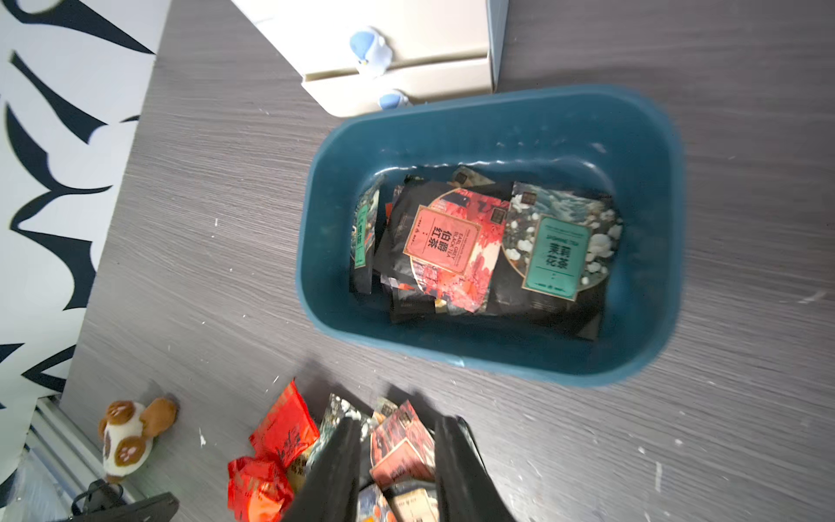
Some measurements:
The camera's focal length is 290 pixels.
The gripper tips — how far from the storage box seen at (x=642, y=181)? About 20.3 cm straight-line.
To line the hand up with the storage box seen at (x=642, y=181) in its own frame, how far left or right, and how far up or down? Move 15.0 cm to the right and 4.8 cm up.
